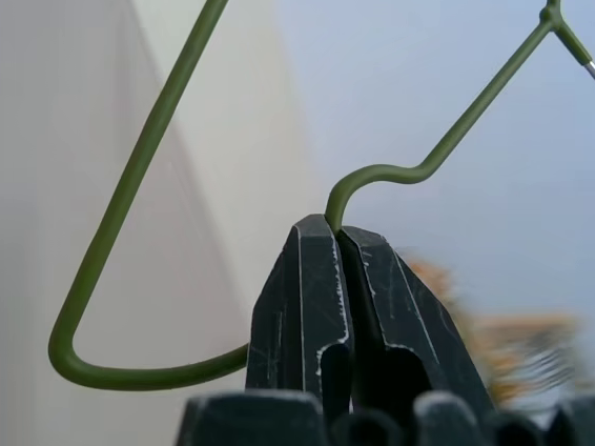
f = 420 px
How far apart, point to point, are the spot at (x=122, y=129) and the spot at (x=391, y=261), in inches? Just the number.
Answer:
9
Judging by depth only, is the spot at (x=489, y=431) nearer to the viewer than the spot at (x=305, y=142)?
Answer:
yes
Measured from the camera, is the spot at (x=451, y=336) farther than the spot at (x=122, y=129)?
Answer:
no
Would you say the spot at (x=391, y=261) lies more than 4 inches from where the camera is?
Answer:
no
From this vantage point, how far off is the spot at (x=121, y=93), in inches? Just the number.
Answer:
10
